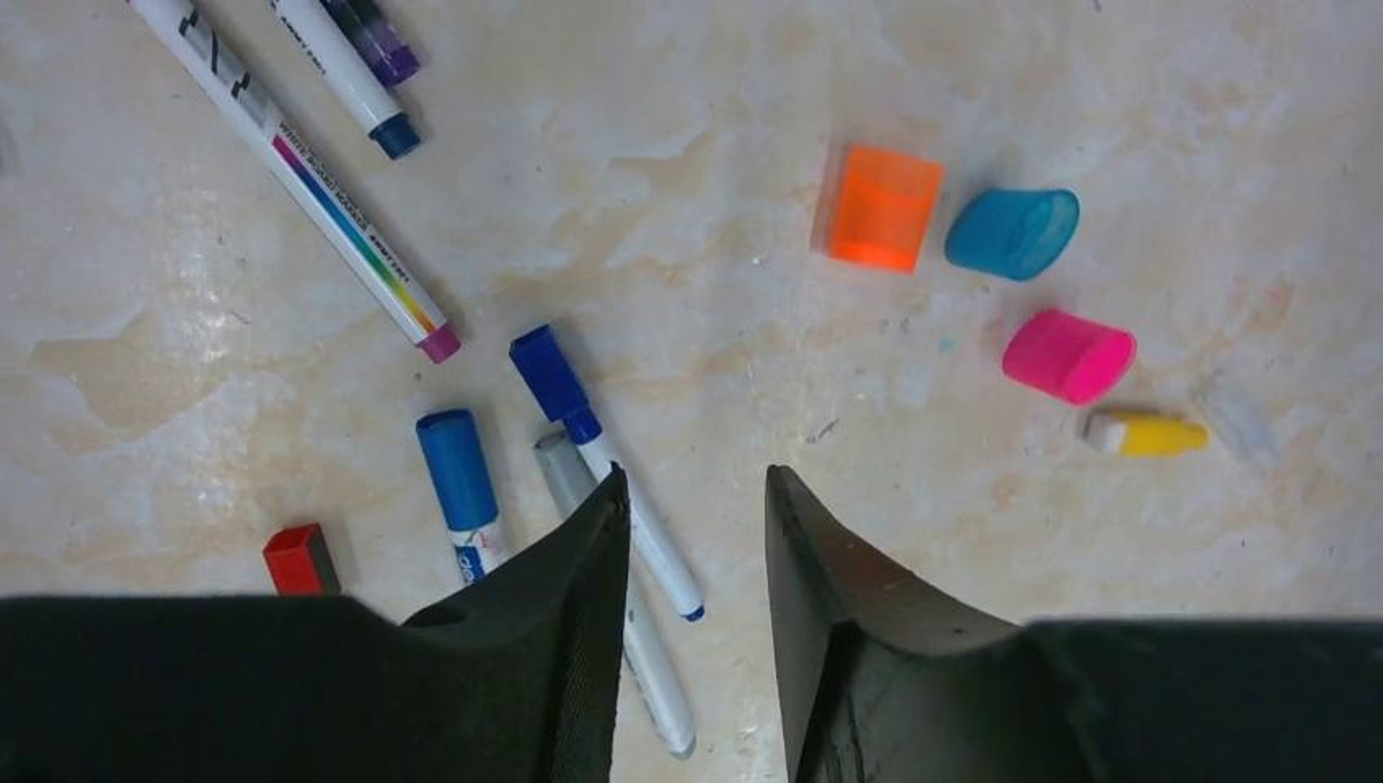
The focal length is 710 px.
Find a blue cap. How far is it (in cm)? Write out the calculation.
Pixel: (449, 436)
Endpoints: (441, 411), (473, 529)
Span in pixels = √((473 - 441)² + (529 - 411)²) = 122 px
True span ≈ 3.3 cm
Distance = focal length · true span / span in pixels = 710 · 3.3 / 122 = 19.2 cm
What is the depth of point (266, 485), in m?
0.193
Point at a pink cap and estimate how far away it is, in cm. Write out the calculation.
Pixel: (1069, 358)
Endpoints: (1013, 339), (1121, 375)
Span in pixels = √((1121 - 1013)² + (375 - 339)²) = 114 px
True span ≈ 3.3 cm
Distance = focal length · true span / span in pixels = 710 · 3.3 / 114 = 20.6 cm
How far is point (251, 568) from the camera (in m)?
0.199
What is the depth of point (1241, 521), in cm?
26.9
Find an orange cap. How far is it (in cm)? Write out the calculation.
Pixel: (891, 183)
Endpoints: (872, 265), (897, 153)
Span in pixels = √((897 - 872)² + (265 - 153)²) = 115 px
True span ≈ 3.0 cm
Distance = focal length · true span / span in pixels = 710 · 3.0 / 115 = 18.5 cm
